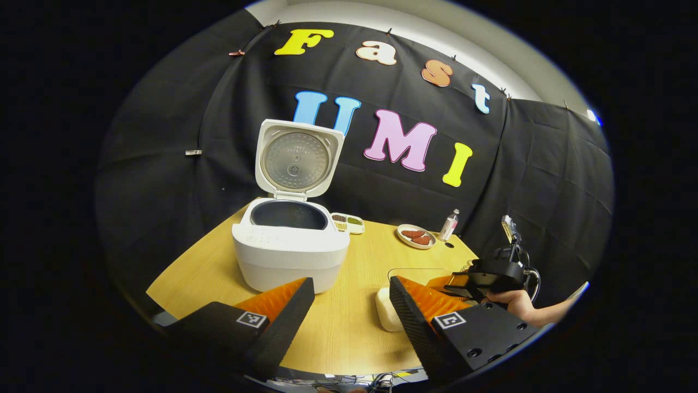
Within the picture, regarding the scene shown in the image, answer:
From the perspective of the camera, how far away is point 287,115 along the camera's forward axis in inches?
28.36

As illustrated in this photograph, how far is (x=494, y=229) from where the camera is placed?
992 mm

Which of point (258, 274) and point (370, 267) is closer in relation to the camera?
point (258, 274)

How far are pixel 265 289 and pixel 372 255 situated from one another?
15.49 inches

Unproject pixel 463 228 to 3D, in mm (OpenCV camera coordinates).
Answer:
(798, 229, 1020)

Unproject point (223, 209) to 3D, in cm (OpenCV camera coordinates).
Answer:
(-73.2, 6.3, 81.7)

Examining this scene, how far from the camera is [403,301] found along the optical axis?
0.105 m

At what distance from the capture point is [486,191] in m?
0.912

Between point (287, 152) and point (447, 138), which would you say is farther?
point (447, 138)

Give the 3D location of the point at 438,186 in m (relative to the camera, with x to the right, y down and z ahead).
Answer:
(0.503, -0.090, 0.902)

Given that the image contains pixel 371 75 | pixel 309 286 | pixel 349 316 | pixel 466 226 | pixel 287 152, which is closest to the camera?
pixel 309 286

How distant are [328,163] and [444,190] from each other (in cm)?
74.2

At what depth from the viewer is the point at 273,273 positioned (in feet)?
0.901

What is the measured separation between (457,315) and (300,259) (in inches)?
10.32

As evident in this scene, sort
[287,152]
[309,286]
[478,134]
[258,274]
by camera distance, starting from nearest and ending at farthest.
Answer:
[309,286] < [258,274] < [287,152] < [478,134]

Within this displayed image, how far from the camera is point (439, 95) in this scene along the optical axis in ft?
2.320

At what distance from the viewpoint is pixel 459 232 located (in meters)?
1.028

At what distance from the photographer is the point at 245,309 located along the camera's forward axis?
7.7cm

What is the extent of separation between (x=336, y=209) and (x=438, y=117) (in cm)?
80.6

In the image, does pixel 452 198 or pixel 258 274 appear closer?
pixel 258 274

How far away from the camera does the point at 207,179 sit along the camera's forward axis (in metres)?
0.722

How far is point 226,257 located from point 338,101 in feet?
2.782

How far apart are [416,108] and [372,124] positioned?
0.871 ft
